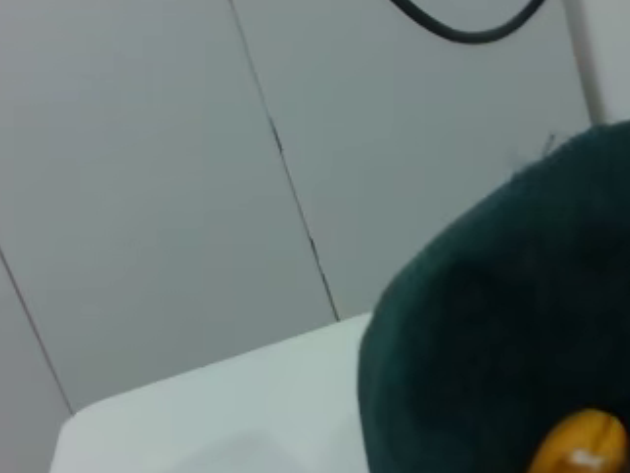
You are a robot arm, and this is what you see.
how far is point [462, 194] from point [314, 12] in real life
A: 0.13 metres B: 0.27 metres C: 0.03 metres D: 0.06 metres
B
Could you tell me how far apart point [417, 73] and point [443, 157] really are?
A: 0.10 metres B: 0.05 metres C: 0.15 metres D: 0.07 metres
A
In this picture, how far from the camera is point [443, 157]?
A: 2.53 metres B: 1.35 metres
B
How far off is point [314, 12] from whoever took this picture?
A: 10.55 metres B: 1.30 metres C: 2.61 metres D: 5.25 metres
B
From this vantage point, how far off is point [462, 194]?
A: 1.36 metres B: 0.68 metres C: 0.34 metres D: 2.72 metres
A
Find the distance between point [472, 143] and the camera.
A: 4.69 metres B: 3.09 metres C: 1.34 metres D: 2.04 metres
C
